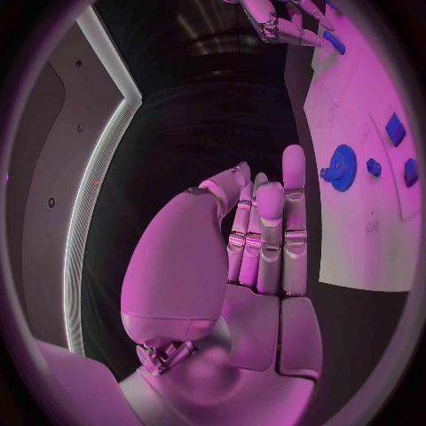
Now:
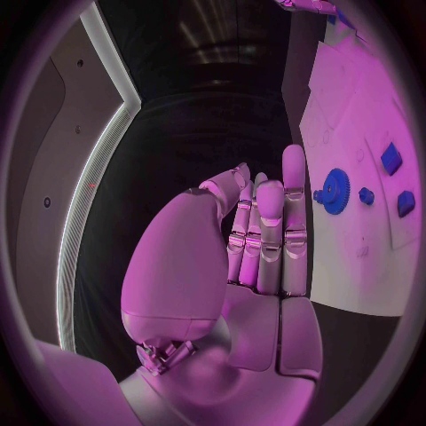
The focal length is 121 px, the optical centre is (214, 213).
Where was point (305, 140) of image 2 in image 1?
[310, 120]
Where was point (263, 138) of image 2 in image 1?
[266, 126]
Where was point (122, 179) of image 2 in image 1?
[126, 174]
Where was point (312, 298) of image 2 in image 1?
[321, 279]
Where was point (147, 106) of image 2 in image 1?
[148, 100]
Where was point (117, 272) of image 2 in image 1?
[123, 267]
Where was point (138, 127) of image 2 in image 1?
[139, 122]
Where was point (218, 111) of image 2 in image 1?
[220, 101]
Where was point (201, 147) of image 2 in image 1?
[203, 137]
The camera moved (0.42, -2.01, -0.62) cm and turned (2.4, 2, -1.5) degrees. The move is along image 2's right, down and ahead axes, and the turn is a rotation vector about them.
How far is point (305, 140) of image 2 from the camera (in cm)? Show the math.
Same point in image 1: (310, 120)
Lens distortion: too large to triangulate
Depth ≈ 23.5 cm
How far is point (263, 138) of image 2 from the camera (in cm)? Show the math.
Same point in image 1: (266, 126)
Lens distortion: too large to triangulate
Depth ≈ 70.6 cm
